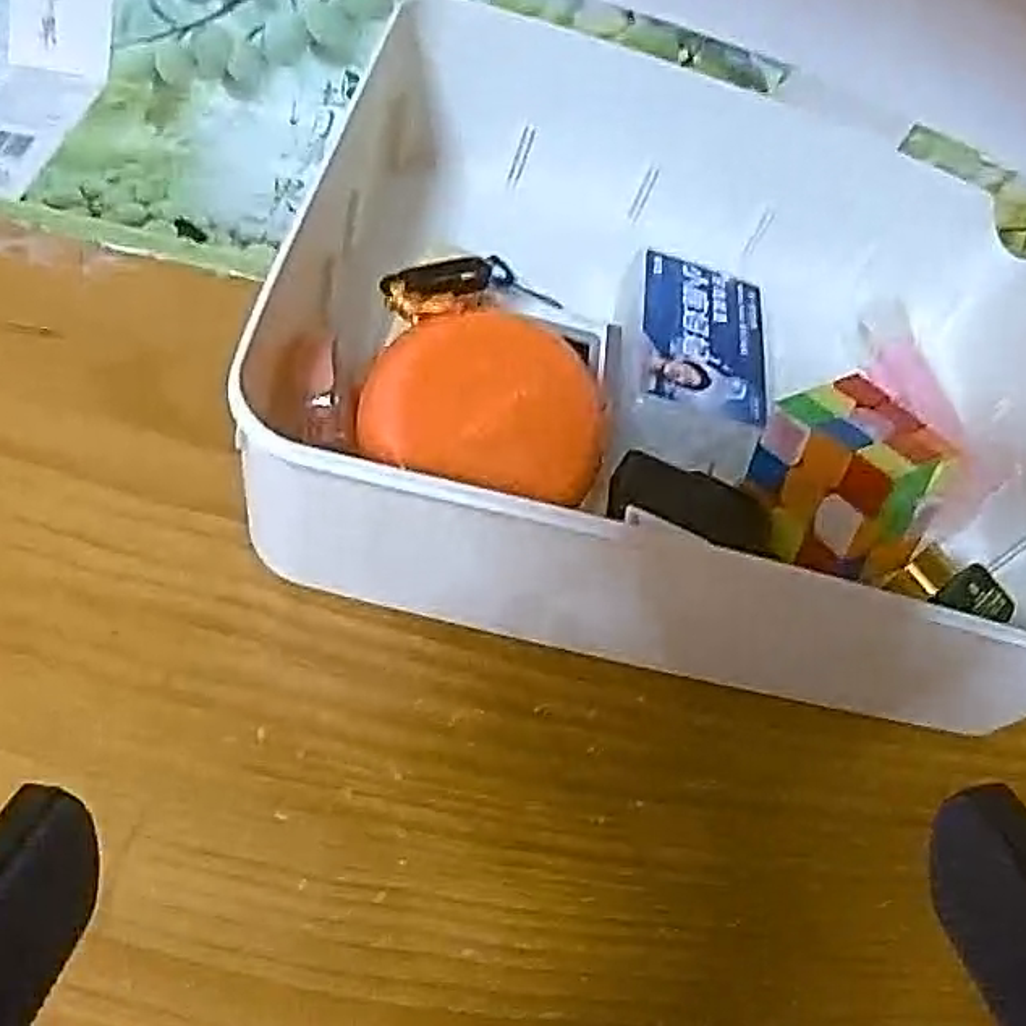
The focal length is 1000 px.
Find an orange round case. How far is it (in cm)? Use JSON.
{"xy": [481, 413], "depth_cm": 28.7}
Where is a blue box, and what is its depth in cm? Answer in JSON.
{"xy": [704, 351], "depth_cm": 36.4}
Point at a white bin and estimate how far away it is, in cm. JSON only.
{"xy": [672, 602], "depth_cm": 27.9}
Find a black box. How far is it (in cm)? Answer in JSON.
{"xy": [688, 502], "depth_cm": 33.2}
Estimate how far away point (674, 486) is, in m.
0.33
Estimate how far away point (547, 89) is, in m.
0.40
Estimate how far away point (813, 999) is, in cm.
27.8
